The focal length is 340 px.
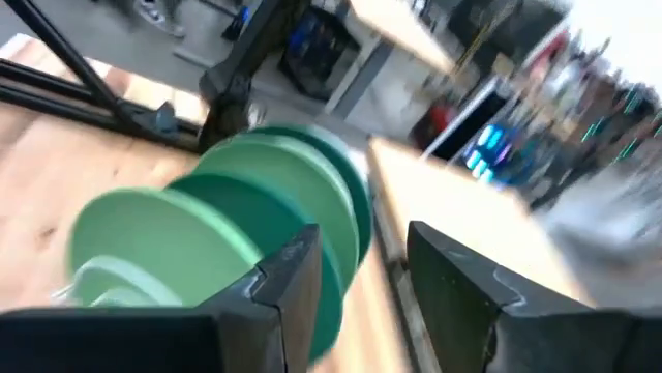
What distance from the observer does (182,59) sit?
2.256 metres

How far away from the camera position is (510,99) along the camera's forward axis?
5.710 ft

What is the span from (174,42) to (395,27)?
1.522m

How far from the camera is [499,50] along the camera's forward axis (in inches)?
143.28

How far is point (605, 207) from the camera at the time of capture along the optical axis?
4.679m

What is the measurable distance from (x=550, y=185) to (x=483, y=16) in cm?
201.8

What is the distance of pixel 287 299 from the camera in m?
0.066

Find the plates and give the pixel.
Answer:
[238, 207]

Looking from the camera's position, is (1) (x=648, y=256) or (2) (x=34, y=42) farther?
(1) (x=648, y=256)

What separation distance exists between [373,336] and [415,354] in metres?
0.089

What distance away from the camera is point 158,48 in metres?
2.201

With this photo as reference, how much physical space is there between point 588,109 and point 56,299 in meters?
3.765

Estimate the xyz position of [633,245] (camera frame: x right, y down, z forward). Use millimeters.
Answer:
(4134, 834, 4492)

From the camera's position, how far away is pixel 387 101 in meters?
3.454

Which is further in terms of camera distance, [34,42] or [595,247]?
[595,247]

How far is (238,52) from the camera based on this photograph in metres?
0.528

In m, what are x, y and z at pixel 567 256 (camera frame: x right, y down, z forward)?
(2.292, 0.699, 3.180)

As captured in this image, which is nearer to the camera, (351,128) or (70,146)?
(70,146)
